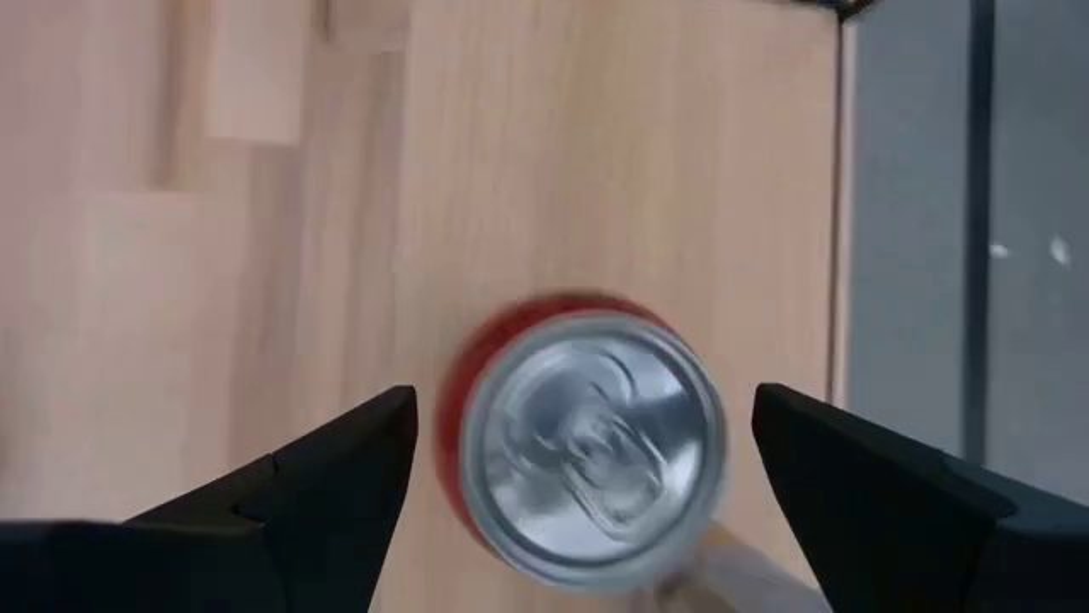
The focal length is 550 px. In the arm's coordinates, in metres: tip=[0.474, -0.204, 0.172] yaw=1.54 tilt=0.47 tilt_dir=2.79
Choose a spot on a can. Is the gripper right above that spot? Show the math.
Can: at (565, 382)
Spot straight below the gripper: (533, 382)
Offset right in the image ≈ 0.011 m
Offset up in the image ≈ 0.000 m
Image right, in the arm's axes = (cos(yaw), sin(yaw)) = (cos(1.54), sin(1.54)) = (0.031, 1.000)
Image up, in the arm's axes = (-sin(yaw), cos(yaw)) = (-1.000, 0.031)
Move = offset right × image right + offset up × image up = 0.011 × (0.031, 1.000) + 0.000 × (-1.000, 0.031) = (0.000, 0.011) m
Goal = tip + move = (0.474, -0.204) + (0.000, 0.011) = (0.474, -0.193) m
Length of the move = √(0.000² + 0.011²) = 0.011 m
Lined up (within 0.02 m)? 0.011 < 0.02, so yes
